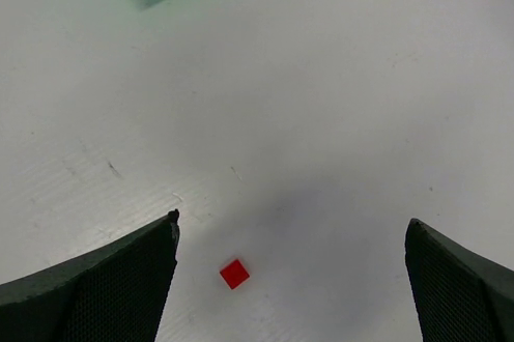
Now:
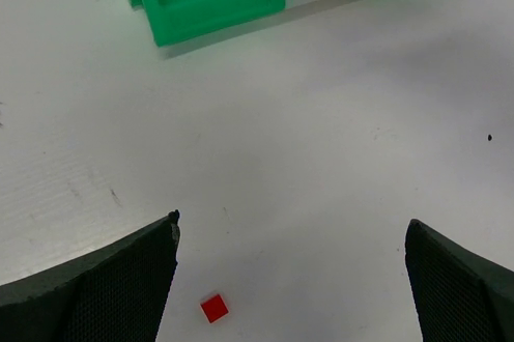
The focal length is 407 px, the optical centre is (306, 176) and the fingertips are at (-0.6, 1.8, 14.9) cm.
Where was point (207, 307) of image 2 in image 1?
[226, 274]
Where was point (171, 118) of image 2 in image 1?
[160, 75]
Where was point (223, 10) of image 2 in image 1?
out of view
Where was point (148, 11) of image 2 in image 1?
out of view
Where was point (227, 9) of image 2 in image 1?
out of view
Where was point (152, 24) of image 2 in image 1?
out of view
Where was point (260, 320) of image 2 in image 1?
[285, 281]
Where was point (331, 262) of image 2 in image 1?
[356, 213]
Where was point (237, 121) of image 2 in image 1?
[234, 68]
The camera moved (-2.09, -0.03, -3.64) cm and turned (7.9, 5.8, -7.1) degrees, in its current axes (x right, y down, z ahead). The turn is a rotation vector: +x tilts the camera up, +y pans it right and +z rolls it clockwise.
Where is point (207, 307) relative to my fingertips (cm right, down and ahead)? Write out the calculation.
Match in image 1: (226, 274)
Lens distortion: small
With the camera's turn undone = (226, 274) rotated by (-7.9, -5.8, 7.1) degrees = (162, 325)
Parallax in x = 162 − 207 = -45 px
Pixels from centre = 162 − 306 = -144 px
Depth = (focal length × move right − pixels from centre × move ahead) / parallax = (407 × (-2.09) − (-144) × (-3.64)) / (-45) = (-850.63 − 524.16) / (-45) = -1374.79 / (-45) = 30.6 cm
Right of the camera = (x − centre x) × depth / focal length = (207 − 306) × 30.6 / 407 = -7.4 cm
Down from the camera = (y − centre y) × depth / focal length = (307 − 176) × 30.6 / 407 = 9.8 cm
Offset = (right, down, depth) − fingertips = (-7.4, 9.8, 30.6) − (-0.6, 1.8, 14.9) = (-6.8, 8.0, 15.7) cm
Would closing now pinch that exact spot? no
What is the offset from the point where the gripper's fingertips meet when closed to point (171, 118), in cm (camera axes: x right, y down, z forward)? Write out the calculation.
Match in image 1: (160, 75)
Lens distortion: small
With the camera's turn undone = (160, 75) rotated by (-7.9, -5.8, 7.1) degrees = (127, 110)
Parallax in x = 127 − 171 = -44 px
Pixels from centre = 127 − 306 = -179 px
Depth = (focal length × move right − pixels from centre × move ahead) / parallax = (407 × (-2.09) − (-179) × (-3.64)) / (-44) = (-850.63 − 651.56) / (-44) = -1502.19 / (-44) = 34.1 cm
Right of the camera = (x − centre x) × depth / focal length = (171 − 306) × 34.1 / 407 = -11.3 cm
Down from the camera = (y − centre y) × depth / focal length = (118 − 176) × 34.1 / 407 = -4.9 cm
Offset = (right, down, depth) − fingertips = (-11.3, -4.9, 34.1) − (-0.6, 1.8, 14.9) = (-10.7, -6.7, 19.2) cm
Would closing now pinch that exact spot? no
